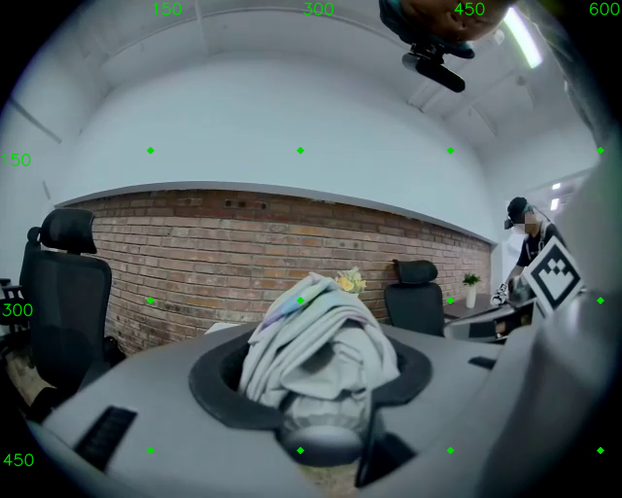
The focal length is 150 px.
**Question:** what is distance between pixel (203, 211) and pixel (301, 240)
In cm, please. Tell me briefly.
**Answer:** Around 56.9 centimetres.

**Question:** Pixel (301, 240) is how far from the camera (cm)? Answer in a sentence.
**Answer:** I'd say 78.5 centimetres.

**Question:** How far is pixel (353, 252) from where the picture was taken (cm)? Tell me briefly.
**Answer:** Looks like 84.6 centimetres.

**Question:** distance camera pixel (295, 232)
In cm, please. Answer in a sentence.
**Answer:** I'd estimate 78.3 centimetres.

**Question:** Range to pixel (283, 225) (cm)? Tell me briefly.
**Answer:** Somewhere near 77.2 centimetres.

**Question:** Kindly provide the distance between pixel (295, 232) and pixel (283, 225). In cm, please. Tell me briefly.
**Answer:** ~8.0 centimetres

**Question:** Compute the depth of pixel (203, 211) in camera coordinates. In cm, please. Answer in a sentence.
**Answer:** It's about 68.5 centimetres away.

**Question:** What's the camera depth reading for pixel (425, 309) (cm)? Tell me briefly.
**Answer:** Somewhere near 73.3 centimetres.

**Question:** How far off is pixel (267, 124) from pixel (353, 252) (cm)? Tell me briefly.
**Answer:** Around 89.4 centimetres.

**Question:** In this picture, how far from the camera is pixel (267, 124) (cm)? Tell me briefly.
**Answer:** Looks like 66.3 centimetres.

